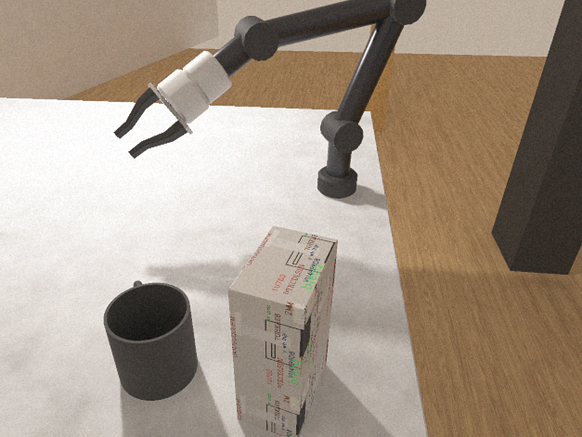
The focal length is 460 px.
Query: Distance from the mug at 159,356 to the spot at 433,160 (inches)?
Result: 91.2 inches.
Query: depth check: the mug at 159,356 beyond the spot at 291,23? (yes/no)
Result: No.
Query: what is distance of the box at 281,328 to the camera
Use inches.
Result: 13.9 inches.
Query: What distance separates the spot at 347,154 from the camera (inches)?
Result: 30.3 inches.
